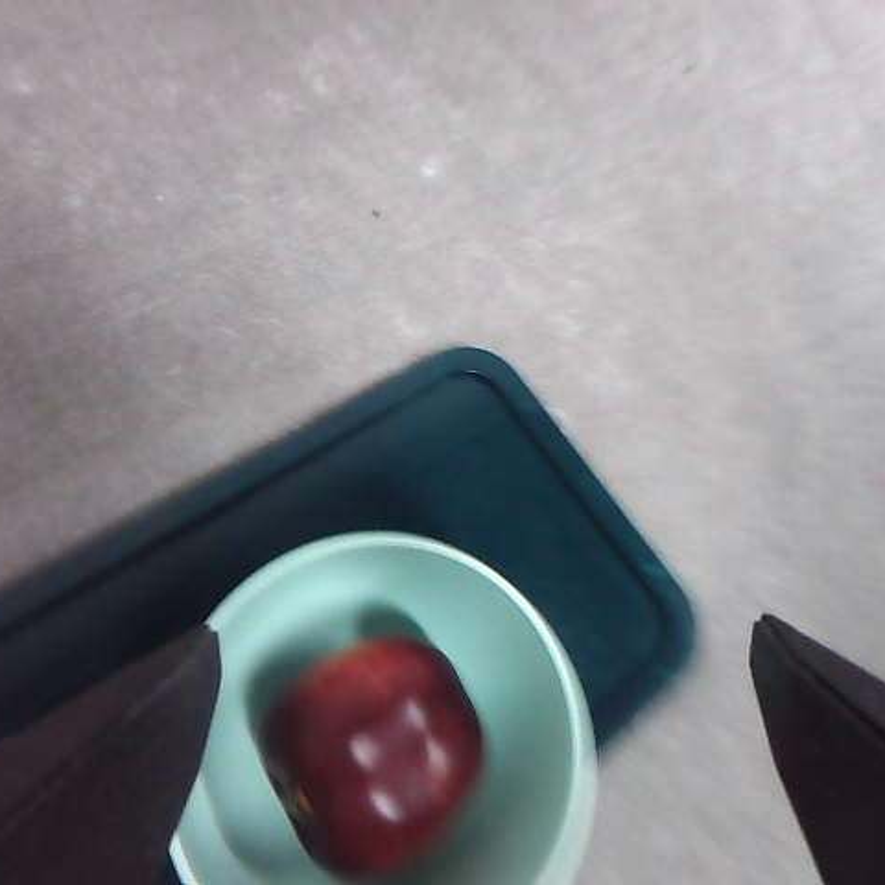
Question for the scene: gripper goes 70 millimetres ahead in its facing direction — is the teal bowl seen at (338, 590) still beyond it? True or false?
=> True
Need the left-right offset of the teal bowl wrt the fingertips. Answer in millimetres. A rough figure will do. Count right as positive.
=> -52
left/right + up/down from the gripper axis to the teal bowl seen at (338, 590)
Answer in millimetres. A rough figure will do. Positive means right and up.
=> -52, -73
